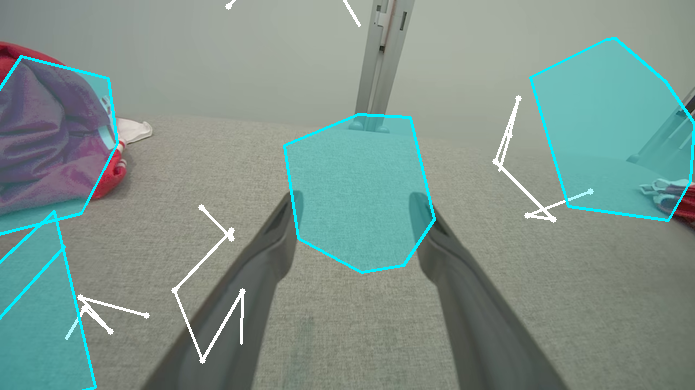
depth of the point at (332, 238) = 208 mm
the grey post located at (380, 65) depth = 624 mm
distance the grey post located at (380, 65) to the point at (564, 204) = 480 mm
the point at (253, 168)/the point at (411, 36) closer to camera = The point at (253, 168)
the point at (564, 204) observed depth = 296 mm
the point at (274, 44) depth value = 574 mm
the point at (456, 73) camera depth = 645 mm
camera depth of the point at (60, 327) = 134 mm
